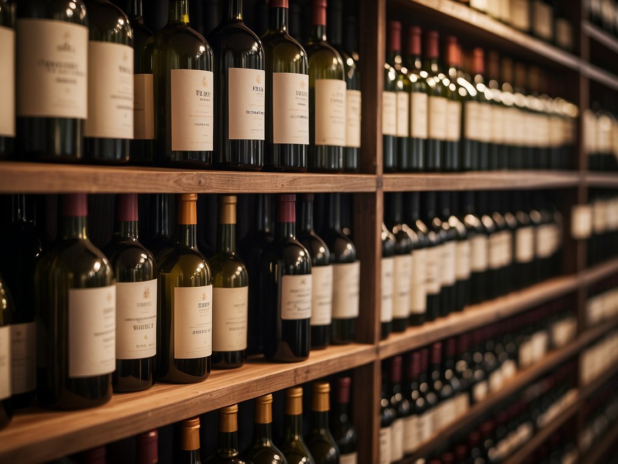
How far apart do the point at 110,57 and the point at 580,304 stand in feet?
7.73

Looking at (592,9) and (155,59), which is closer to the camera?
(155,59)

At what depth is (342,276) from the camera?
150 cm

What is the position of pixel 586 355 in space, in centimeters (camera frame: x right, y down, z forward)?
(124, 55, 295)

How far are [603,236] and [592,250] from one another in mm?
143

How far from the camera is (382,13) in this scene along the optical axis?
1525 millimetres

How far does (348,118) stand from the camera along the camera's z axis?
1.47 m

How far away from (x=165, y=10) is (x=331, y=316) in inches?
29.3

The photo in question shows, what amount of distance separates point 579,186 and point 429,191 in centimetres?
104

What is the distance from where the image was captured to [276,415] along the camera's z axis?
1667mm

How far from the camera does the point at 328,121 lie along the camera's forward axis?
1.40m

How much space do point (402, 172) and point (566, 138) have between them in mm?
1237

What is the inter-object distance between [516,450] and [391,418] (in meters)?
0.87

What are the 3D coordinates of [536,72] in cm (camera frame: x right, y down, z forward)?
(86, -60, 249)

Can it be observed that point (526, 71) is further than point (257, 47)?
Yes

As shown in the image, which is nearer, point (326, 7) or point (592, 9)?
point (326, 7)

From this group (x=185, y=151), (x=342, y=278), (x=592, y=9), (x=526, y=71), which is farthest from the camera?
(x=592, y=9)

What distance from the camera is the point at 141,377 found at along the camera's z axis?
1095 millimetres

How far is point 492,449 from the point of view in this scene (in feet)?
7.29

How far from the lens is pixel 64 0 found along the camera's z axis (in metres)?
0.90

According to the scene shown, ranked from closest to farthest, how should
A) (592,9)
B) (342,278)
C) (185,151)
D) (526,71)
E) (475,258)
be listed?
(185,151) < (342,278) < (475,258) < (526,71) < (592,9)

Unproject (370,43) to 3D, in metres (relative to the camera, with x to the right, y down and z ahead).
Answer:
(0.14, -0.44, 1.53)

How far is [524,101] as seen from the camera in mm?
2348
